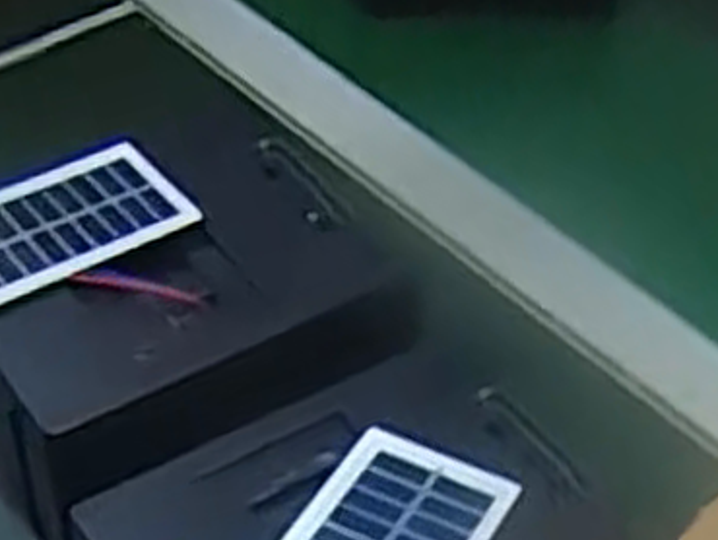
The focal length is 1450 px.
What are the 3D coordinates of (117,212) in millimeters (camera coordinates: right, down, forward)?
(-82, -19, 503)

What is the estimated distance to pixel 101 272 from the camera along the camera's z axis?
1.589ft

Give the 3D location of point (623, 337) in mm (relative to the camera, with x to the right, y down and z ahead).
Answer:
(102, 26, 551)

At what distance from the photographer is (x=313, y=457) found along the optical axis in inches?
17.10

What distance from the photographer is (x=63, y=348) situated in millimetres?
461

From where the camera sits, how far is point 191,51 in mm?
689

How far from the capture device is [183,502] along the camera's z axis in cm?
42.2

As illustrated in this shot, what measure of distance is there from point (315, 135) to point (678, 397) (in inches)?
7.84

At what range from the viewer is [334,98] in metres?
0.655

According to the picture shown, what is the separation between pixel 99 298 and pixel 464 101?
12.45 inches

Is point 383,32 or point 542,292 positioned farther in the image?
point 383,32

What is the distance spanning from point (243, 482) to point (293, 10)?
37.1 centimetres

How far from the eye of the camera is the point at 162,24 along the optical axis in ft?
2.342

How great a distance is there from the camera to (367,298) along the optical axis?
1.580 feet

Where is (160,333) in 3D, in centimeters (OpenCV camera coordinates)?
(-6.4, 2.0, 47.3)

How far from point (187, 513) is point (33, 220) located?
0.431 ft

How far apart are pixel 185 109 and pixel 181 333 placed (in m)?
0.186

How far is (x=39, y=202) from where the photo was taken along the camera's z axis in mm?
505

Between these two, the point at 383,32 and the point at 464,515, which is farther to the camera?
the point at 383,32

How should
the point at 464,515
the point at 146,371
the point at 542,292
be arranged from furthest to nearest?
the point at 542,292, the point at 146,371, the point at 464,515

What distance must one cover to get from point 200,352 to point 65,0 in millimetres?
303

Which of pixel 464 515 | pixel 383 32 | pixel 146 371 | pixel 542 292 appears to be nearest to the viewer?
pixel 464 515
